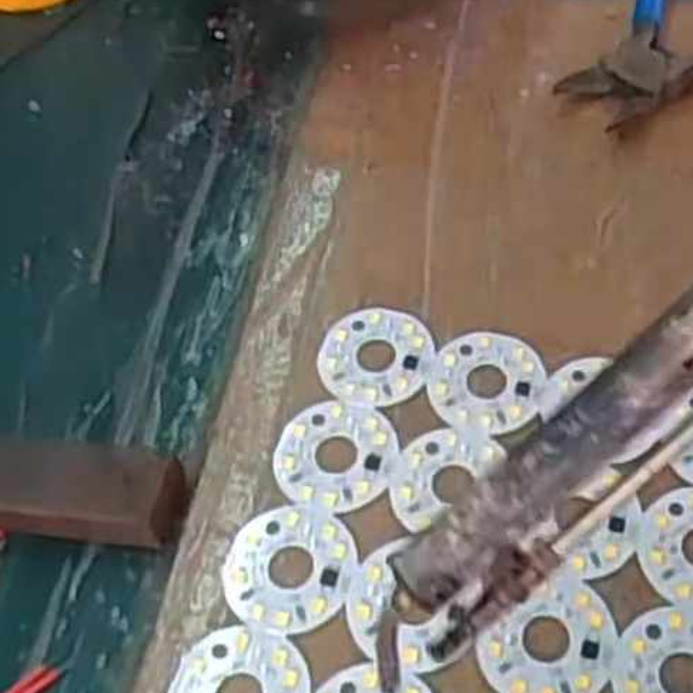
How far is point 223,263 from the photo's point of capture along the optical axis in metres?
0.330

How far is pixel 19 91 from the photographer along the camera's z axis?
383mm

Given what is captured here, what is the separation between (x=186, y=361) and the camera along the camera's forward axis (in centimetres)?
31.0

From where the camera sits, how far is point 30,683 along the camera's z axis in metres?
0.264

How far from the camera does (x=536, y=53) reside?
0.361 metres

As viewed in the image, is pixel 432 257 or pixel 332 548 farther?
pixel 432 257

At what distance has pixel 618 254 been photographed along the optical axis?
1.002 ft

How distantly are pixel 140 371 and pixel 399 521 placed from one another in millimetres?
88

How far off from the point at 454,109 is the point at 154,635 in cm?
18.4

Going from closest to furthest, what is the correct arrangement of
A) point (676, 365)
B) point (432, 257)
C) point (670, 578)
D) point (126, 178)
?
point (676, 365) → point (670, 578) → point (432, 257) → point (126, 178)

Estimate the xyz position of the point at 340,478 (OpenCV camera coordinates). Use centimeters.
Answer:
(-0.1, 3.2, 27.8)

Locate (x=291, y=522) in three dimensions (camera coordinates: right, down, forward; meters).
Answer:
(-0.013, 0.042, 0.273)

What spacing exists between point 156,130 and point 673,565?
0.215 meters

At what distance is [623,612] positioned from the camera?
0.252 meters

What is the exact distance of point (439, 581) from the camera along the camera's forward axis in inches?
7.61

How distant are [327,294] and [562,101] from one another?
0.340 ft

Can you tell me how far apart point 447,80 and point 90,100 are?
12.0cm

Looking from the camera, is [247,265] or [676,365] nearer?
[676,365]

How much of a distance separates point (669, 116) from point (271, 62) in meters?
0.137

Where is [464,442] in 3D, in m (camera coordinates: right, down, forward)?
(0.030, 0.024, 0.280)

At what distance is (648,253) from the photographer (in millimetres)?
305

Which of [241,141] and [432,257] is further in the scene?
[241,141]

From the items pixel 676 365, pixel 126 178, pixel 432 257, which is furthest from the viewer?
pixel 126 178
